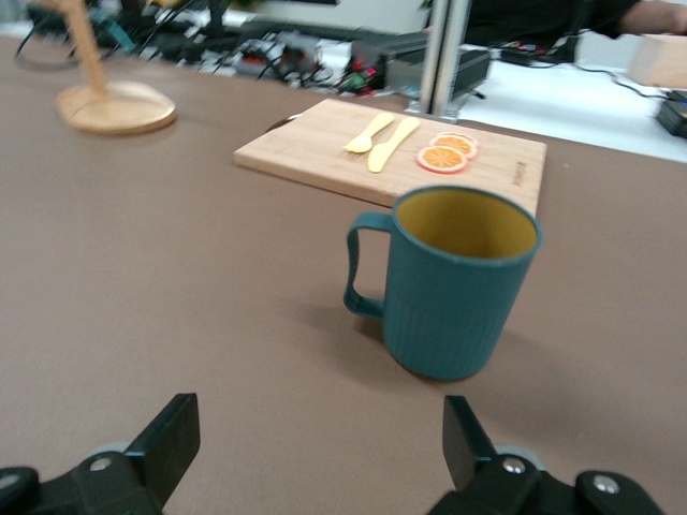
To bring the tool in line with the cup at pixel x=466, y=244, nudge it right.
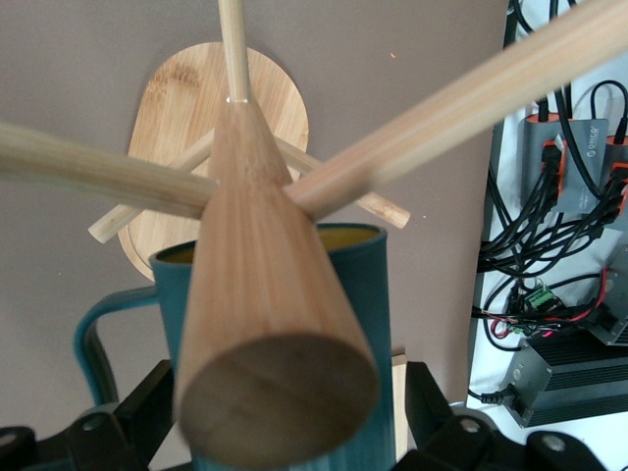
To bring the tool in line with the mug, nudge it right.
